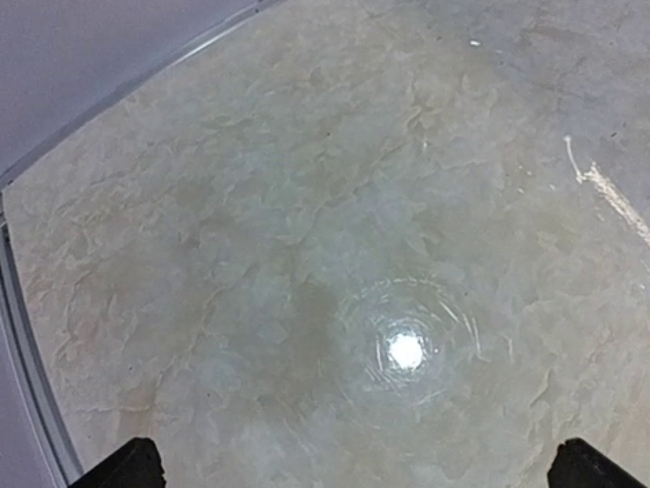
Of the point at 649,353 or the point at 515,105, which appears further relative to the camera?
the point at 515,105

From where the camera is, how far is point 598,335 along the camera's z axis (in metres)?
0.280

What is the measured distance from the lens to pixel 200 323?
0.332m

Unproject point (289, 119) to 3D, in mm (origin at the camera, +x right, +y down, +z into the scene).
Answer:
(-31, -106, 390)

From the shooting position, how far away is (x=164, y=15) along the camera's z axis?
1.420 feet

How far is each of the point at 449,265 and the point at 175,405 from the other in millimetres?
219

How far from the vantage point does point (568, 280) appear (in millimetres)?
299

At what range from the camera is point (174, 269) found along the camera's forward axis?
1.158ft

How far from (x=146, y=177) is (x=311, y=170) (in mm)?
150

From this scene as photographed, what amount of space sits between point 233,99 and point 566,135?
0.962 feet

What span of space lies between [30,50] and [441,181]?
0.404m

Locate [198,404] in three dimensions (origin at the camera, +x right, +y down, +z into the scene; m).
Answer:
(-0.089, 0.112, 0.309)

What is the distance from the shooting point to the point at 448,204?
0.336 metres

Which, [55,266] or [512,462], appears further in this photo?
[55,266]

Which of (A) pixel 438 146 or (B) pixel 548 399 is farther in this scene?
(A) pixel 438 146

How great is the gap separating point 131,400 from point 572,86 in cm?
44.6

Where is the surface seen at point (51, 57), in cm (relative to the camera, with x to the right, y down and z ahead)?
(-27.7, -18.3, 39.1)

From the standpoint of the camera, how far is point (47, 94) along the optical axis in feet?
1.379

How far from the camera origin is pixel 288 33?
43.4 cm

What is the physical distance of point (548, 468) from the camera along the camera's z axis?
254 mm

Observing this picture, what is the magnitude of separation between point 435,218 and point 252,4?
1.058ft
